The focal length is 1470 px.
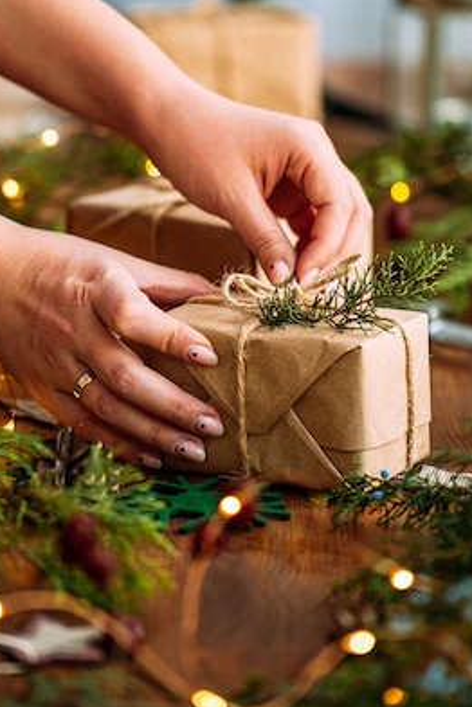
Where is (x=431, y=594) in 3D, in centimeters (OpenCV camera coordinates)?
(9, 11, 69)

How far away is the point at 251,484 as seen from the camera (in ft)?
2.82

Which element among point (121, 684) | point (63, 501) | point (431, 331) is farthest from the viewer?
point (431, 331)

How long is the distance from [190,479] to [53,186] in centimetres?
61

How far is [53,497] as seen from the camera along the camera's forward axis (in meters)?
0.80

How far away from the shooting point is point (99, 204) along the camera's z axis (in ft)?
3.68

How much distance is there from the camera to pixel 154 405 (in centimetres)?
86

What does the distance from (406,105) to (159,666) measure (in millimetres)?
1471

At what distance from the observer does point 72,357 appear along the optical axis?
2.90 ft

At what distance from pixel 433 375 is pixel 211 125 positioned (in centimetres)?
25

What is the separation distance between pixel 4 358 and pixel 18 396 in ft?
0.34

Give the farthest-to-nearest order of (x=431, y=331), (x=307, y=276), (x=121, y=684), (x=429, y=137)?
(x=429, y=137) → (x=431, y=331) → (x=307, y=276) → (x=121, y=684)

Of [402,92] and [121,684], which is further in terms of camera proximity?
[402,92]

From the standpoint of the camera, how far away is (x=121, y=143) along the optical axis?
152 cm

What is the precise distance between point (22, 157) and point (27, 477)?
2.18 ft

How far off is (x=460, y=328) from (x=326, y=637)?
0.54 metres

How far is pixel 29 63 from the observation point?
1.16 meters

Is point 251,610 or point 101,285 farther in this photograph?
point 101,285

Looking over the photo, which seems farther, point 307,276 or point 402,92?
point 402,92

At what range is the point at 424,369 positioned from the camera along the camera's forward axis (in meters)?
0.88

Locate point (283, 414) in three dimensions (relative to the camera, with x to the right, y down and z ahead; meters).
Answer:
(0.03, 0.04, 0.86)

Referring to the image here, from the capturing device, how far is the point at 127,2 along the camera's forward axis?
3557mm

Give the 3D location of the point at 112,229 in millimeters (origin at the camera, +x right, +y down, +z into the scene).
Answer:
(-94, -94, 1114)
